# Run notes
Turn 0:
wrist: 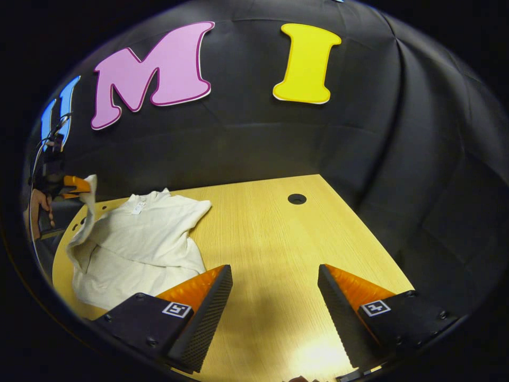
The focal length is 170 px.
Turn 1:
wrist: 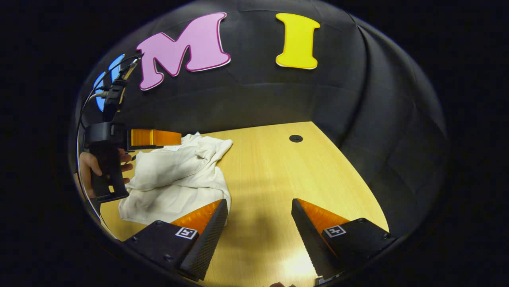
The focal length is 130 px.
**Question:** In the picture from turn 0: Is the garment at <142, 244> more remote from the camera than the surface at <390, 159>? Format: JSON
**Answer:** {"result": false}

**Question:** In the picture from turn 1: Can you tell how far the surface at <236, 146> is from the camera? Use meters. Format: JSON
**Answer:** {"result_m": 0.488}

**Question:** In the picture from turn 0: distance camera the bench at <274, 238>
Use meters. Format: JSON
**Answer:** {"result_m": 0.367}

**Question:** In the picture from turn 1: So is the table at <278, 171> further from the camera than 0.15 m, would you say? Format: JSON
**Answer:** {"result": true}

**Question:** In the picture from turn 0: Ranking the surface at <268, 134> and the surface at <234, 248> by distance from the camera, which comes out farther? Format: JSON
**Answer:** {"result": "surface at <268, 134>"}

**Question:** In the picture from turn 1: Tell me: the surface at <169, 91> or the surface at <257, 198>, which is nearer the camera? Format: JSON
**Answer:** {"result": "surface at <257, 198>"}

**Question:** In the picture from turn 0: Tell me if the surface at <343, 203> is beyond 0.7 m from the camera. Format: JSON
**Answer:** {"result": false}

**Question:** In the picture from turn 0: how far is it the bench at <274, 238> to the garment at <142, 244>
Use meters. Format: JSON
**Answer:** {"result_m": 0.330}

